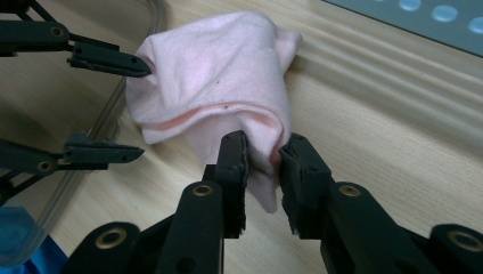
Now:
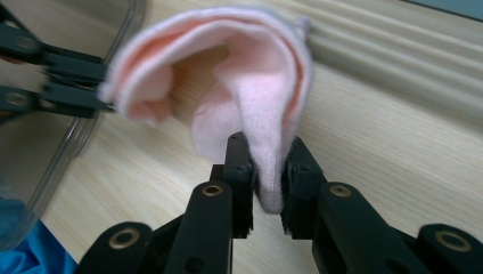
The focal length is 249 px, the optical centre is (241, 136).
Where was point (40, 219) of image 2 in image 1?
[49, 235]
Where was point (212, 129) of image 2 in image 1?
hidden
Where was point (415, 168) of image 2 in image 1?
[438, 199]
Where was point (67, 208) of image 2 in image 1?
[80, 225]
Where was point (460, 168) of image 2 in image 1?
out of view
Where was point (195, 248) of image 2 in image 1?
on the gripper
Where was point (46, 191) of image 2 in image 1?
[57, 206]
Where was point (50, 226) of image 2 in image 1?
[61, 243]
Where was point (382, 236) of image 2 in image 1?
on the gripper
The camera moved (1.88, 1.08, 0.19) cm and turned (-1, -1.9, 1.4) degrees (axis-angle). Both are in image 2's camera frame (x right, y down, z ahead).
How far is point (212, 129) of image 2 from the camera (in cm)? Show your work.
Same point in image 1: hidden, so can't triangulate
Estimated depth ≈ 12.6 cm
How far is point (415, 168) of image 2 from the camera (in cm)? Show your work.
Same point in image 1: (438, 199)
Lens distortion: small
Corrected for the turn = (438, 199) rotated by (1, 1.9, -1.4) degrees = (452, 191)
Disparity in x = 452 - 415 = 37 px
Pixels from centre = 452 - 241 = 211 px
Depth = (focal length · move right - pixels from centre · move ahead) / disparity = (249 · 1.88 - 211 · 0.19) / 37 = (468.12 - 40.09) / 37 = 428.03 / 37 = 11.6 cm
